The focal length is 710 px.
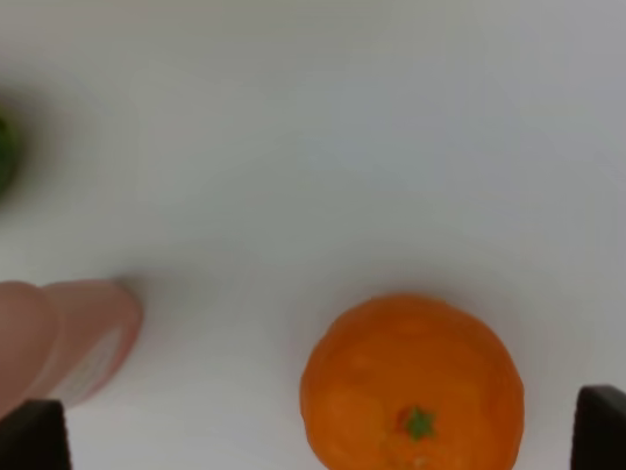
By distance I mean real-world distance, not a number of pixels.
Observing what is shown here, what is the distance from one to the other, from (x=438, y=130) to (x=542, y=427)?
0.390ft

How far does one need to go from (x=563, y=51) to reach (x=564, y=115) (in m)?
0.025

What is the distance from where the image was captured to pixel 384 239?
0.903 ft

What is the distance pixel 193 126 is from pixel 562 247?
0.493 ft

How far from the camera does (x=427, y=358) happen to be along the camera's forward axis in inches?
8.87

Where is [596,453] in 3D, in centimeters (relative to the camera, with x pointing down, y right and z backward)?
(3.4, 4.4, -11.0)

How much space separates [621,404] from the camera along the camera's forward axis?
10.8 cm

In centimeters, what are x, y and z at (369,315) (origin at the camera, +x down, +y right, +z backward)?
(2.8, 1.9, -24.3)

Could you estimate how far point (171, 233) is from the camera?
27.9 cm

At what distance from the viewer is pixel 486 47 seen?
0.921 feet

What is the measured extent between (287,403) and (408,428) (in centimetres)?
6.5

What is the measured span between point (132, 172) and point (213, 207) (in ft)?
0.117

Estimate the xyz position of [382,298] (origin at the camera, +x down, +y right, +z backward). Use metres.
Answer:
(0.023, 0.025, -0.259)

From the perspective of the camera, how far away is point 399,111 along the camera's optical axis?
280mm

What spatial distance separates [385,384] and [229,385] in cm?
7.5

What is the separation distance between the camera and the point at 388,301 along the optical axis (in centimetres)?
25.3

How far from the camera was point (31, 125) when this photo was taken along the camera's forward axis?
285 mm

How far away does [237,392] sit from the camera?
10.74 inches
